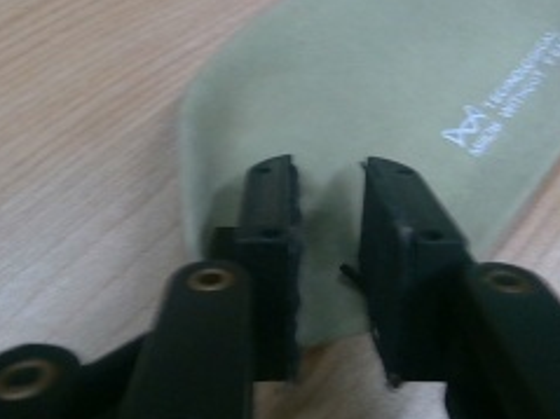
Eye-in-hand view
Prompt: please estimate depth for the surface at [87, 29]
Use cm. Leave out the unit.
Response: 12.7

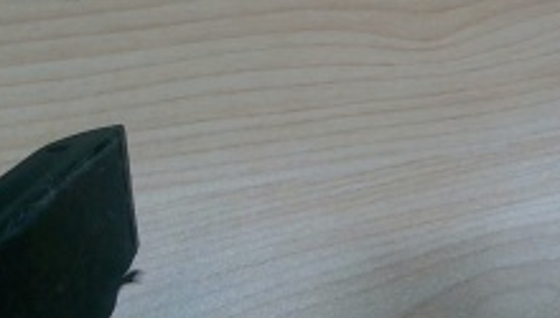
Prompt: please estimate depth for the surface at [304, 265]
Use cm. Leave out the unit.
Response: 13.4

